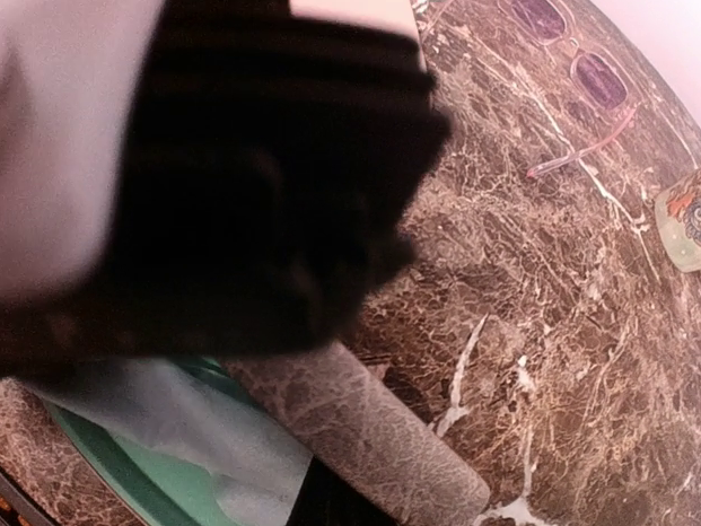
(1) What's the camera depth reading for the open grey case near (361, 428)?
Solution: 6.0 centimeters.
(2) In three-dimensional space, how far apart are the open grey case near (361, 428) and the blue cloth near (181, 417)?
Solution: 8.0 centimeters.
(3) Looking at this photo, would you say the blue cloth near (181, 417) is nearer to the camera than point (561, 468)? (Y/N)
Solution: Y.
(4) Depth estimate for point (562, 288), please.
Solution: 19.5 centimeters.
